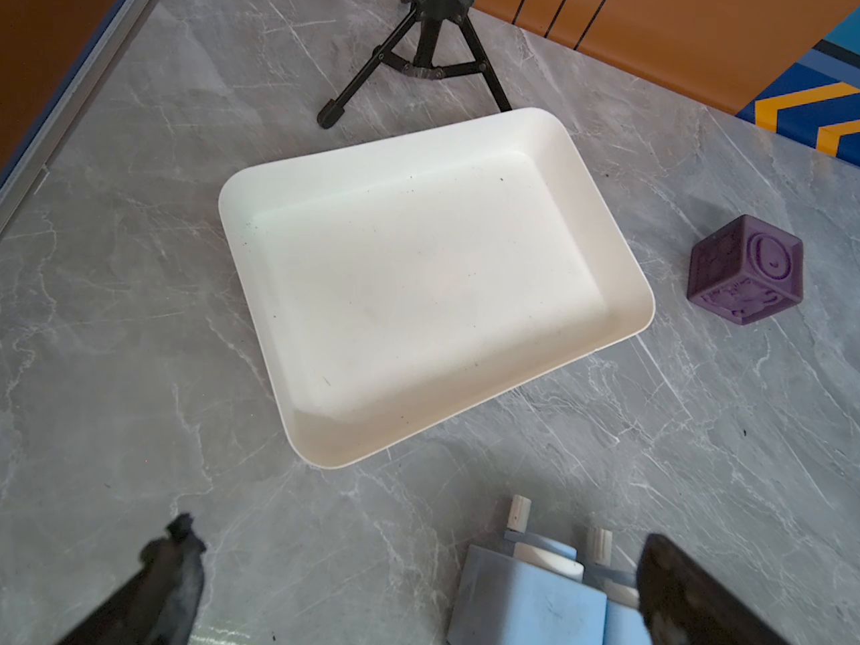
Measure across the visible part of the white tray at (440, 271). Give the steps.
True size ≈ 19.2 cm
Edge pixels: (369, 143), (485, 399)
Size in pixels = sqrt((485 - 369)^2 + (399 - 143)^2) = 281 px
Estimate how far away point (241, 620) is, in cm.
24.8
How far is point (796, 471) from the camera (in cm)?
35.8
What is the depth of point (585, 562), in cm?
29.7
